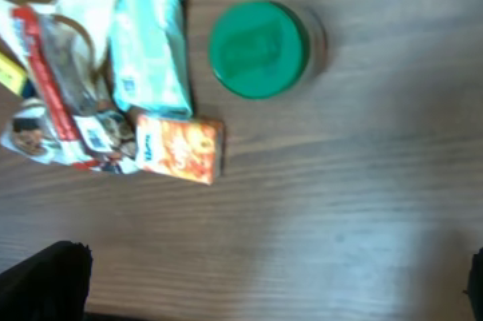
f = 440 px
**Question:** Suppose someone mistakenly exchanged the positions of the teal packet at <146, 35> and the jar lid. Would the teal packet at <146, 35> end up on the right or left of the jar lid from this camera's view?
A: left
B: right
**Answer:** B

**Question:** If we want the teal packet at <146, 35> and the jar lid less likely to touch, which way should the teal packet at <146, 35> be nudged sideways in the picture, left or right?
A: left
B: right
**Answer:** A

